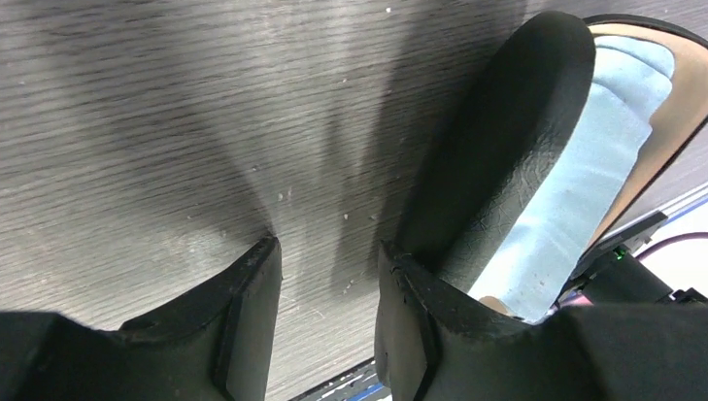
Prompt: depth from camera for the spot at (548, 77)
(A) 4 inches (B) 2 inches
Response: (A)

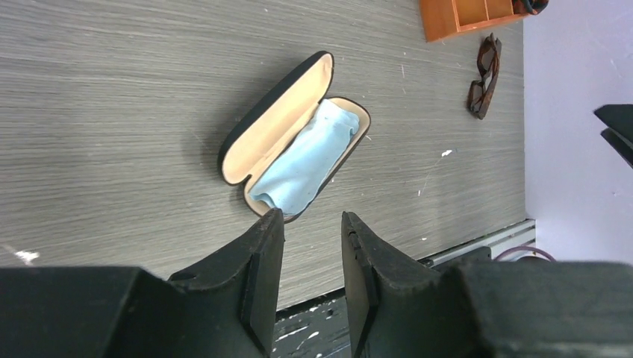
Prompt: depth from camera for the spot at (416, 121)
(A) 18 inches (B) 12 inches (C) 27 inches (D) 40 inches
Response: (A)

